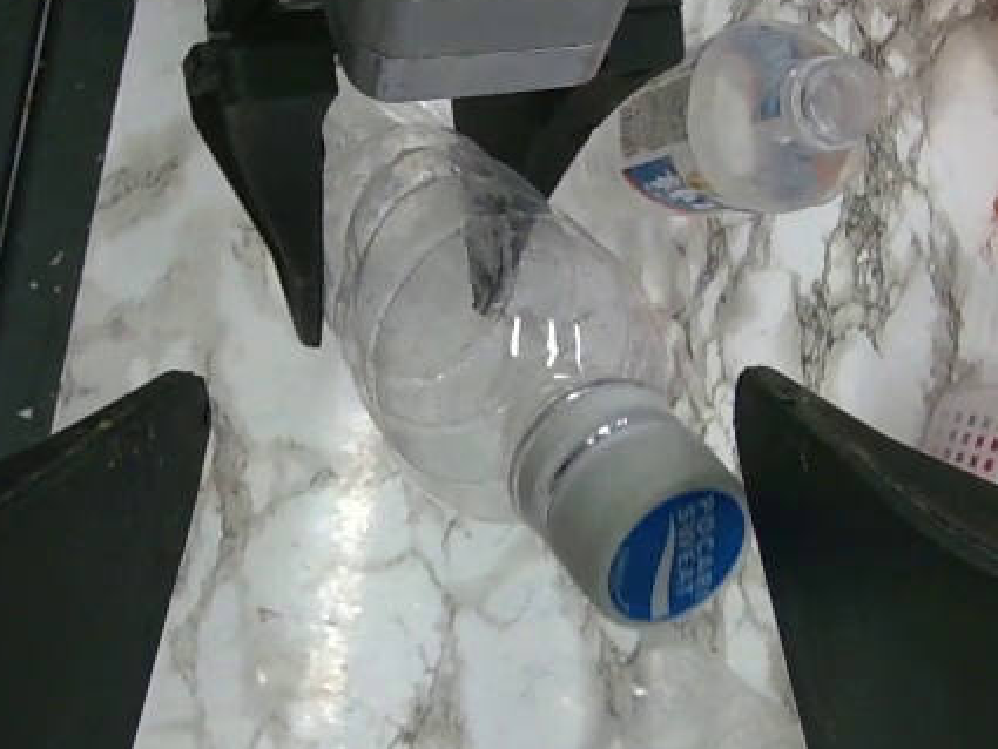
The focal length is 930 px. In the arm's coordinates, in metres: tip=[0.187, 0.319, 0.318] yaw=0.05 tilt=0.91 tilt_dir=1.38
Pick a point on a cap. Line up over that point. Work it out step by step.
Cap: pixel (642, 513)
Going straight down, the gripper lands at: (436, 377)
Error right in the picture ≈ 0.019 m
Error up in the picture ≈ -0.016 m
Picture right, in the arm's axes = (cos(yaw), sin(yaw)) = (cos(0.05), sin(0.05)) = (0.999, 0.050)
Picture up, in the arm's axes = (-sin(yaw), cos(yaw)) = (-0.050, 0.999)
Move = error right × picture right + error up × picture up = 0.019 × (0.999, 0.050) + (-0.016) × (-0.050, 0.999) = (0.020, -0.015) m
Target = tip + move = (0.187, 0.319) + (0.020, -0.015) = (0.207, 0.304) m
Length of the move = √(0.020² + (-0.015)²) = 0.025 m
Lined up before the move (within 0.02 m)? 0.025 ≥ 0.02, so no
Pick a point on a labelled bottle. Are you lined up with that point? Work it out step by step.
Labelled bottle: pixel (501, 336)
Going straight down, the gripper lands at: (436, 377)
Error right in the picture ≈ 0.010 m
Error up in the picture ≈ 0.007 m
Picture right, in the arm's axes = (cos(yaw), sin(yaw)) = (cos(0.05), sin(0.05)) = (0.999, 0.050)
Picture up, in the arm's axes = (-sin(yaw), cos(yaw)) = (-0.050, 0.999)
Move = error right × picture right + error up × picture up = 0.010 × (0.999, 0.050) + 0.007 × (-0.050, 0.999) = (0.010, 0.007) m
Target = tip + move = (0.187, 0.319) + (0.010, 0.007) = (0.197, 0.326) m
Length of the move = √(0.010² + 0.007²) = 0.012 m
Lined up (within 0.02 m)? 0.012 < 0.02, so yes
